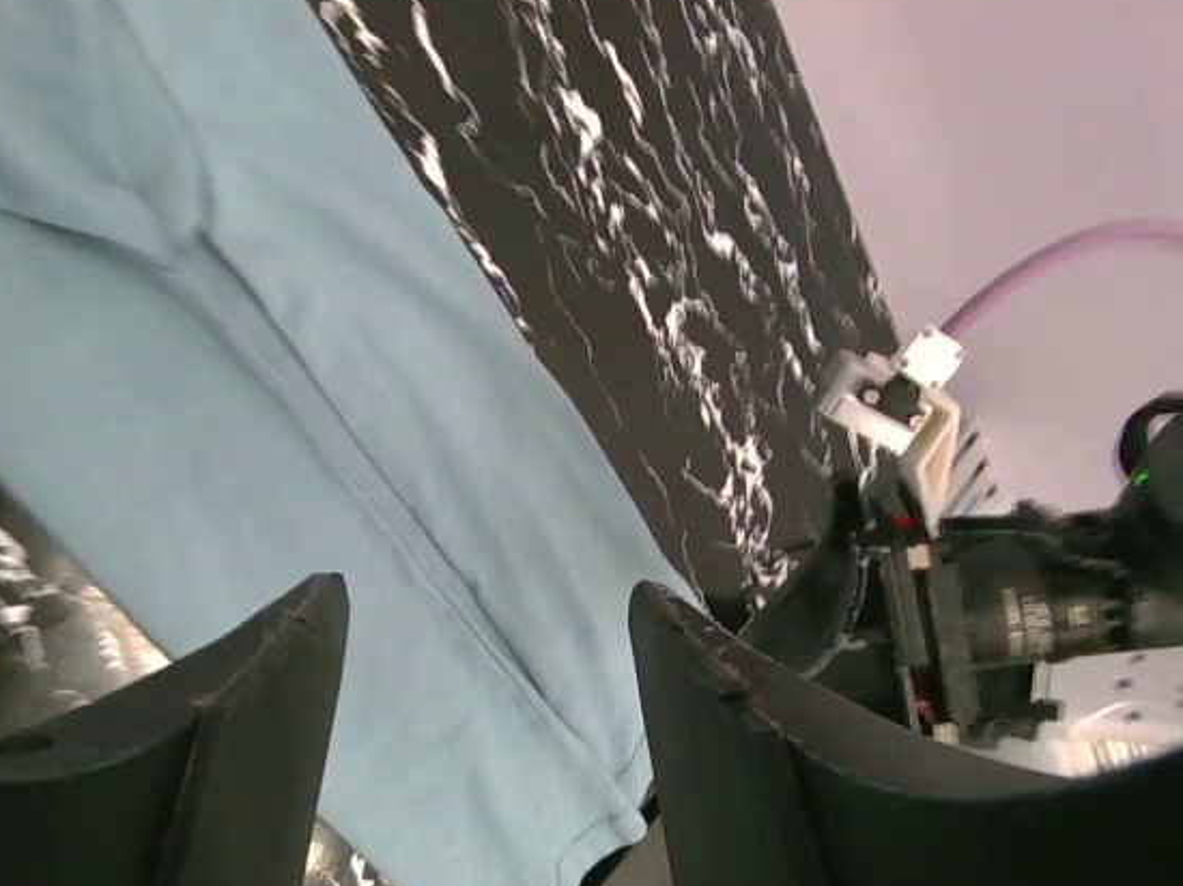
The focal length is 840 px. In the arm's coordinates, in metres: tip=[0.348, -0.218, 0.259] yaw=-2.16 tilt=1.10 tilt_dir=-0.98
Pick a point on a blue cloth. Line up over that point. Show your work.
Blue cloth: pixel (119, 216)
Where the gripper would land: (131, 581)
Error right in the image ~ -0.014 m
Error up in the image ~ 0.153 m
Image right, in the arm's axes = (cos(yaw), sin(yaw)) = (cos(-2.16), sin(-2.16)) = (-0.556, -0.831)
Image up, in the arm's axes = (-sin(yaw), cos(yaw)) = (0.831, -0.556)
Move = error right * image right + error up * image up = -0.014 * (-0.556, -0.831) + 0.153 * (0.831, -0.556) = (0.135, -0.073) m
Target = tip + move = (0.348, -0.218) + (0.135, -0.073) = (0.483, -0.291) m
Distance to move = sqrt(0.135**2 + (-0.073)**2) = 0.153 m
Lined up before the move (within 0.02 m)? 0.153 >= 0.02, so no
